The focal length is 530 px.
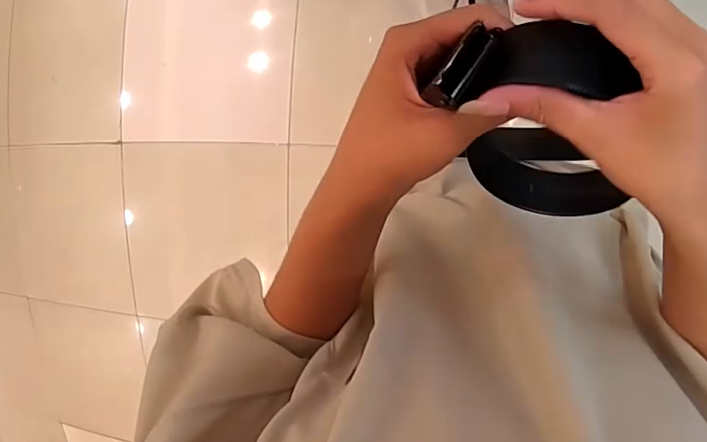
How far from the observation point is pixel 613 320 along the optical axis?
340mm

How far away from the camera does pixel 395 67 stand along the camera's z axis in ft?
0.855

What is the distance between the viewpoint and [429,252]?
41.0 centimetres

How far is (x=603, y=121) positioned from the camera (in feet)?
0.708

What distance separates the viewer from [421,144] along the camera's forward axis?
10.63 inches

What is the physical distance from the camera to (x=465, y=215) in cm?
45.1

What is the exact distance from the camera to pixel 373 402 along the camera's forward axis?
25.3 centimetres

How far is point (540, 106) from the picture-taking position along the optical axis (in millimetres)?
223

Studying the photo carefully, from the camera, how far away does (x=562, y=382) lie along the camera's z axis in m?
0.271
